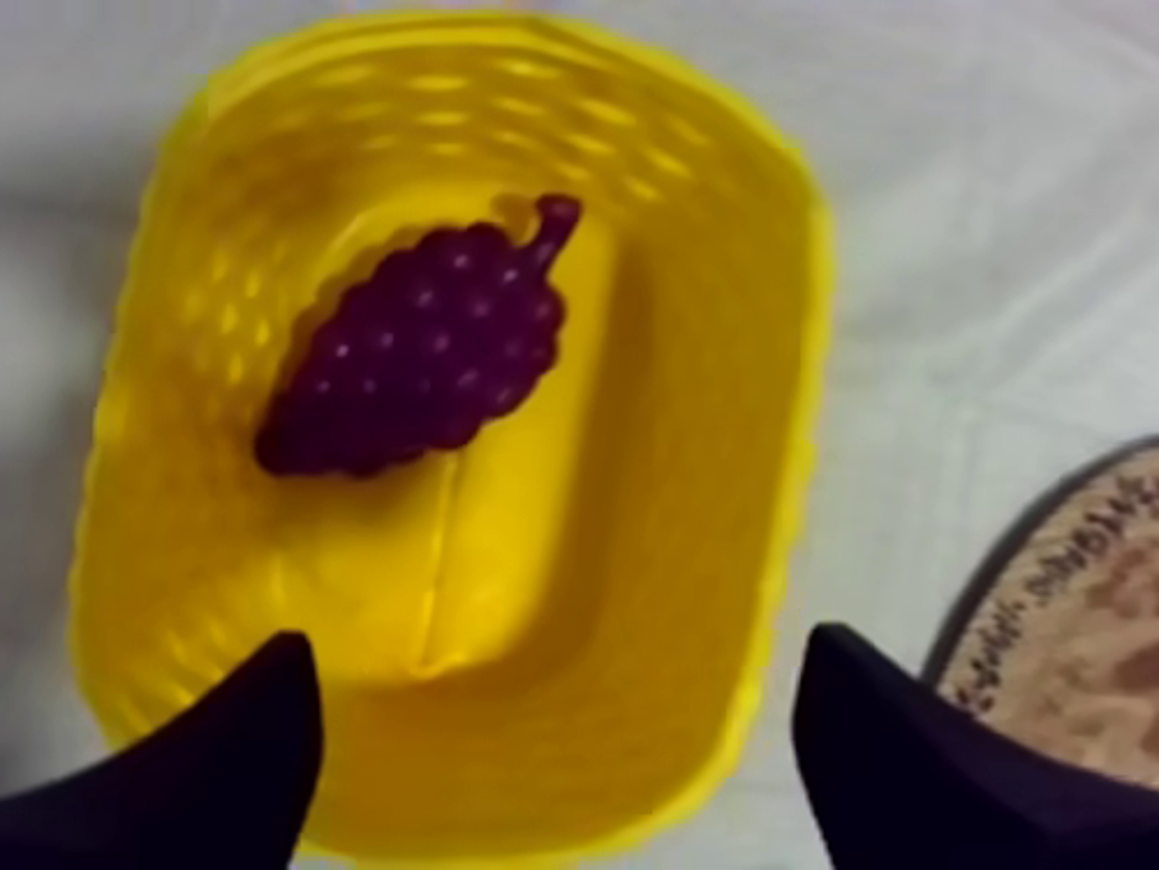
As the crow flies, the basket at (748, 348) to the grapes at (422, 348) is 10.0 centimeters.
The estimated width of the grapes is 6.1 centimeters.
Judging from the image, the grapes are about 12.7 centimeters long.
